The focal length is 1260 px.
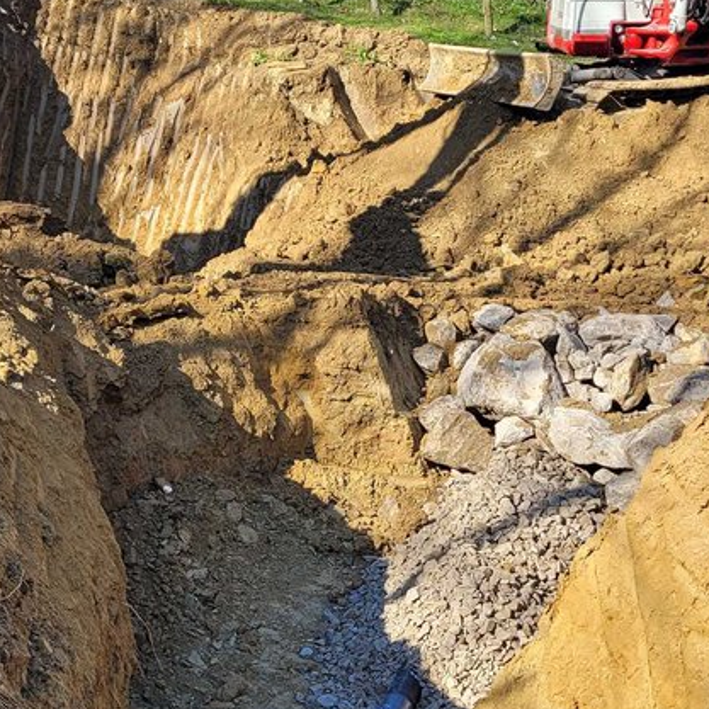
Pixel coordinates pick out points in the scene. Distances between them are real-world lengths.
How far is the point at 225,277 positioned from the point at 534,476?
3300 millimetres

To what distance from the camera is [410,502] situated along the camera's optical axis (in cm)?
938

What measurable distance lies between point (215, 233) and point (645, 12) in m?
5.29

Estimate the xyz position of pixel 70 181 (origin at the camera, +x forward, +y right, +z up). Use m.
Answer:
(15.14, -3.44, 2.09)

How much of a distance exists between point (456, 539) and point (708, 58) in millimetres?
7583

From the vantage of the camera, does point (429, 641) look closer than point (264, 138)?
Yes

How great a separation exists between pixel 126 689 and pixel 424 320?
4982mm

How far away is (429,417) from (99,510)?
3.59 meters

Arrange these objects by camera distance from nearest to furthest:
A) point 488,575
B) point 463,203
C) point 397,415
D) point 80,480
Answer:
point 80,480 → point 488,575 → point 397,415 → point 463,203

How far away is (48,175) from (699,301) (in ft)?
26.3

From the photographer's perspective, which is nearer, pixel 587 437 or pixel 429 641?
pixel 429 641

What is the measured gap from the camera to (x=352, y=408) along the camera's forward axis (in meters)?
9.67

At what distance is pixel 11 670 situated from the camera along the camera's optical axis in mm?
4555

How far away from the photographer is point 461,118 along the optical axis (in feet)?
46.3

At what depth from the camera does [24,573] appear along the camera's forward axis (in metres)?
5.19

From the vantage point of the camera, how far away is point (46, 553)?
224 inches

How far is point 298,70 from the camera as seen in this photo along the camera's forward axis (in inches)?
592

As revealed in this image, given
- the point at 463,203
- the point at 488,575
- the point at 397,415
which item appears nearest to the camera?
the point at 488,575

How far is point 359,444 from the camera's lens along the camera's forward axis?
9.67 meters

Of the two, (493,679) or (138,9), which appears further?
(138,9)

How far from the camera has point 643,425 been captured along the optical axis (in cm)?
931

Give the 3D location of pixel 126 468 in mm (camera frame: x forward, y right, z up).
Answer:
(8234, -1513, -757)

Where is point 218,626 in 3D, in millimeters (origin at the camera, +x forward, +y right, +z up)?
(7782, -854, -1710)
